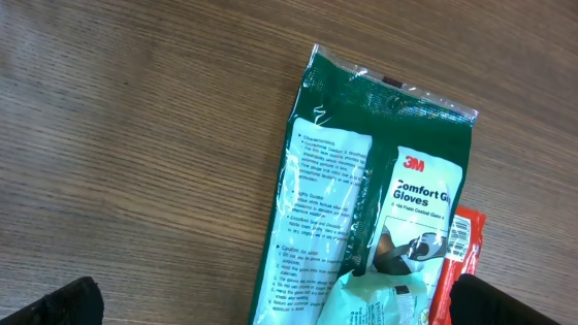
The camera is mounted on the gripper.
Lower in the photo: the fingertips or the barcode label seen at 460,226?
the fingertips
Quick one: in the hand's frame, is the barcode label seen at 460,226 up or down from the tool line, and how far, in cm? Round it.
6 centimeters down
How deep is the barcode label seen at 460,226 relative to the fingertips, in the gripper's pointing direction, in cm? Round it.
13 centimeters
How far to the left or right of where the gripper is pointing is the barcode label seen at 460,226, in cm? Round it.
13 centimeters right
